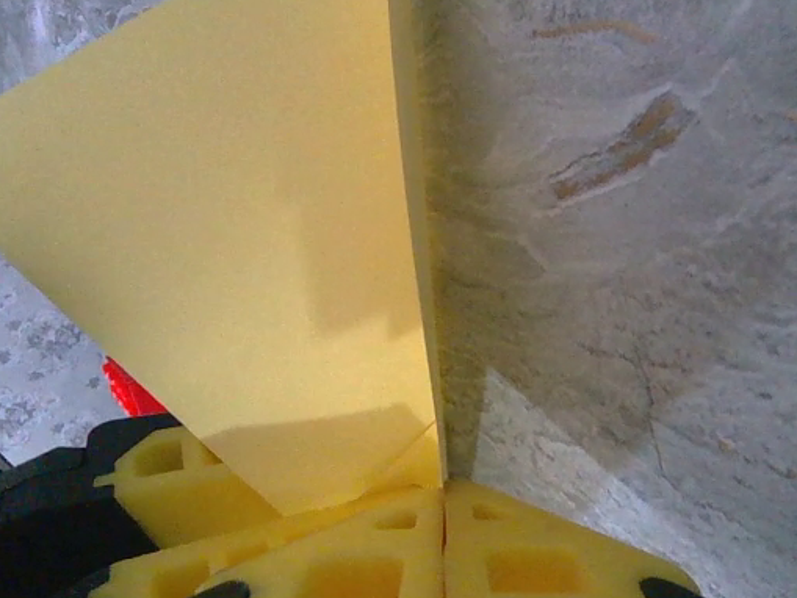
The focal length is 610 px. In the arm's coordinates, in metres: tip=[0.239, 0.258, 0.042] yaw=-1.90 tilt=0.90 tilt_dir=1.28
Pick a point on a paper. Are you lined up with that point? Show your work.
Paper: pixel (194, 180)
Where the gripper would land, going straight down: (565, 437)
Gap right in the image ≈ -0.039 m
Gap up in the image ≈ 0.047 m
Image right, in the arm's axes = (cos(yaw), sin(yaw)) = (cos(-1.90), sin(-1.90)) = (-0.323, -0.946)
Image up, in the arm's axes = (-sin(yaw), cos(yaw)) = (0.946, -0.323)
Move = gap right · image right + gap up · image up = -0.039 · (-0.323, -0.946) + 0.047 · (0.946, -0.323) = (0.057, 0.022) m
New position = tip + move = (0.239, 0.258) + (0.057, 0.022) = (0.296, 0.280) m
Distance to move = √(0.057² + 0.022²) = 0.061 m
Lined up (within 0.02 m)? 0.061 ≥ 0.02, so no
